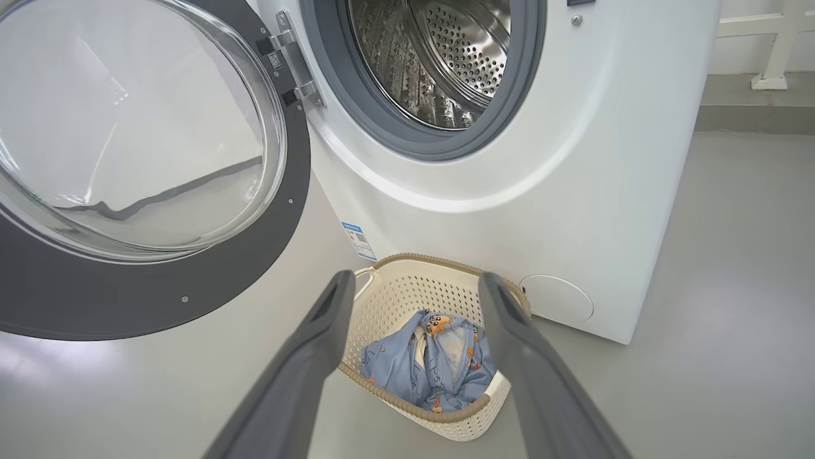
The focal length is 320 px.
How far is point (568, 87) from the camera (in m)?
0.291
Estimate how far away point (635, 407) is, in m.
0.395
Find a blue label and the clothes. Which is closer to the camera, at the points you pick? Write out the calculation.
Blue label: pixel (357, 238), depth ≈ 73.7 cm
Clothes: pixel (426, 357), depth ≈ 45.5 cm
Depths: 45.5 < 73.7
Closer to the camera: clothes
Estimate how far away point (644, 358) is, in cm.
43.7
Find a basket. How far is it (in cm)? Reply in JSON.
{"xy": [446, 417], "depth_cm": 32.9}
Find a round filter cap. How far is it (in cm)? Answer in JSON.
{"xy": [556, 299], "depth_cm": 46.0}
